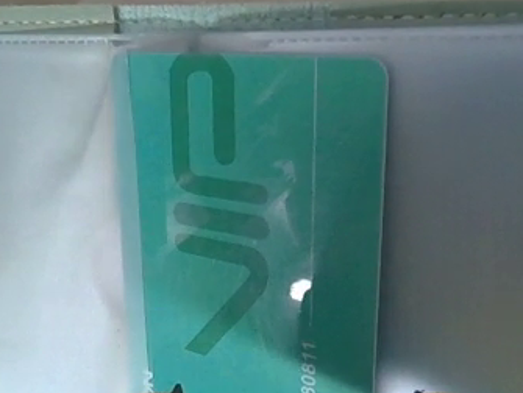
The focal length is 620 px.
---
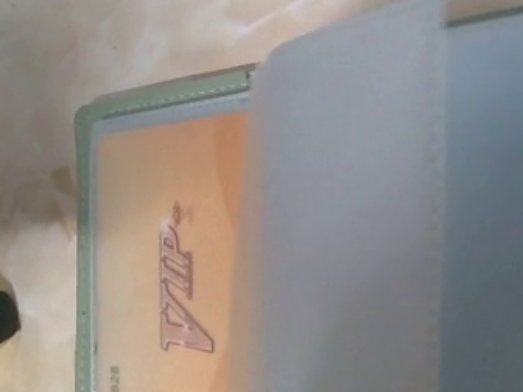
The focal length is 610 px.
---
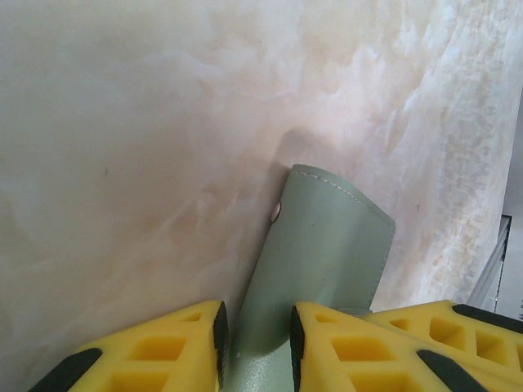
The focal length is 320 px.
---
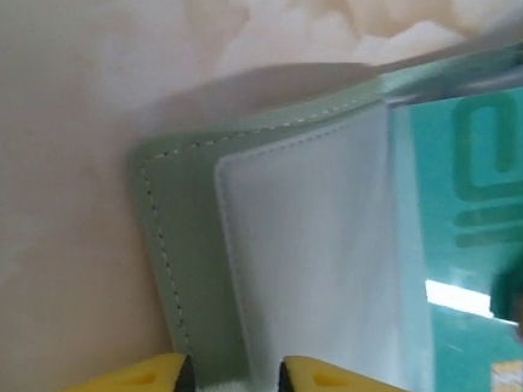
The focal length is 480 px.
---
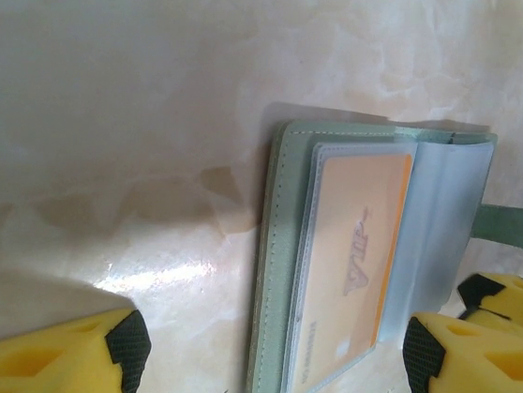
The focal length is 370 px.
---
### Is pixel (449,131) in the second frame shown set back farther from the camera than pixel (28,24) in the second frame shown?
Nope.

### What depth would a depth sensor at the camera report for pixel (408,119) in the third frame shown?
6.4 in.

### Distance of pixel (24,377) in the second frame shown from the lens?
7.6 in.

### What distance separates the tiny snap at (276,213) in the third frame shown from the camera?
3.9 in.

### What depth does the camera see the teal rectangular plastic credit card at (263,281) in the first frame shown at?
4.4 in.

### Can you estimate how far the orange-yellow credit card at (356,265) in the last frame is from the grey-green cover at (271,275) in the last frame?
1.5 in.

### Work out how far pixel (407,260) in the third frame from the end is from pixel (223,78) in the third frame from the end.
7.0 in.

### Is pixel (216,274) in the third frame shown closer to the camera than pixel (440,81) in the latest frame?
Yep.

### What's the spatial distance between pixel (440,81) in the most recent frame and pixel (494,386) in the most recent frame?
5.2 in.

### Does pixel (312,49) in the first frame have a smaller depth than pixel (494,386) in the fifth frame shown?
Nope.

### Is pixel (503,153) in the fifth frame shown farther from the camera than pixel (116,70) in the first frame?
Yep.

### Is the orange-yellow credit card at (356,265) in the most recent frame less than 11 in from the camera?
Yep.

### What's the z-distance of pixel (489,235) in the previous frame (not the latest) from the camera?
4.7 in.

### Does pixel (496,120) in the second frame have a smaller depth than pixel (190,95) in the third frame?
Nope.

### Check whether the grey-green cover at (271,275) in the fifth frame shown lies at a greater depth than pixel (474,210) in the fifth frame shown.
Nope.

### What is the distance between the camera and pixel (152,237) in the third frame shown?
3.0 in.

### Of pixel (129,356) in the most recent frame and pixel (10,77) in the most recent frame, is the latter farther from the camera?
Nope.

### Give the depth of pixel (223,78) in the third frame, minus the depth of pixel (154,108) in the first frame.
-1.3 in.

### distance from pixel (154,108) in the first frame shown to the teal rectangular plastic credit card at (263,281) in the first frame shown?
1.5 in.

